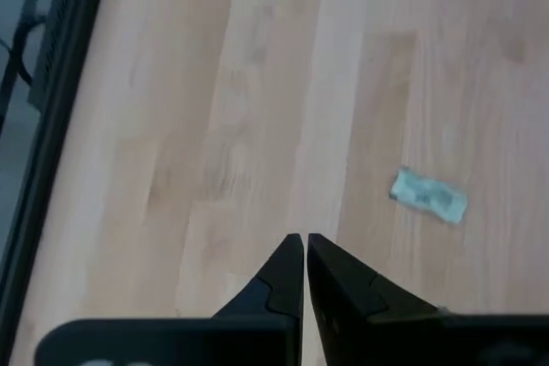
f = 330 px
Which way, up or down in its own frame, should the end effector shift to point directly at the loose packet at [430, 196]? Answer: down
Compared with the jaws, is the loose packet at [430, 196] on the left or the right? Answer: right
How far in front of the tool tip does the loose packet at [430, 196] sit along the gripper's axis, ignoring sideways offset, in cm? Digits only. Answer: 16.5
